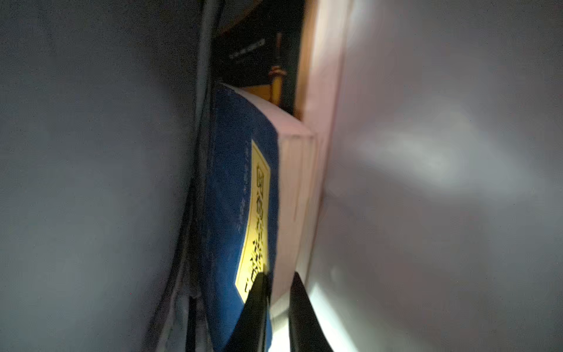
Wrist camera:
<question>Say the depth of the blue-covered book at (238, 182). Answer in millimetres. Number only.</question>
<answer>115</answer>
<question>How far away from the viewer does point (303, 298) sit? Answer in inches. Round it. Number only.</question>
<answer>3</answer>
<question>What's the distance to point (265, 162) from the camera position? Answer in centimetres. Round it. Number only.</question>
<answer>9</answer>
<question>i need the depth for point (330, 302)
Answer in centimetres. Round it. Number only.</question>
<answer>11</answer>
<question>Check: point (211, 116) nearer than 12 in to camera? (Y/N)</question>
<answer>Y</answer>
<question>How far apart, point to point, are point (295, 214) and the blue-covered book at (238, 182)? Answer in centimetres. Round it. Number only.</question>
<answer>4</answer>
